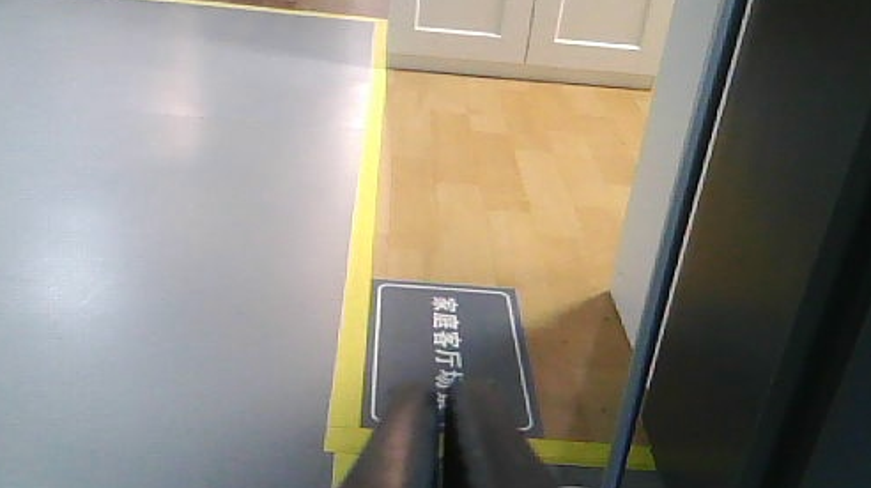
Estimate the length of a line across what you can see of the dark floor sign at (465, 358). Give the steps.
Actual size ≈ 29.8 cm
Endpoints: (369, 352), (528, 362)
Apparent size = sqrt((528 - 369)^2 + (362 - 352)^2) = 159 px
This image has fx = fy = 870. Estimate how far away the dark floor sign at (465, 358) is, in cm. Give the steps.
Depth = focal length * actual size / apparent size = 870 * 29.8 / 159 = 163.1 cm
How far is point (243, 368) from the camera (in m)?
1.551
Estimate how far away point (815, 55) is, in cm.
96.6
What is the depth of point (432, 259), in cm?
192.9
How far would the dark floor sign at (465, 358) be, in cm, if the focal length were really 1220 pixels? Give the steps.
Depth = focal length * actual size / apparent size = 1220 * 29.8 / 159 = 228.7 cm
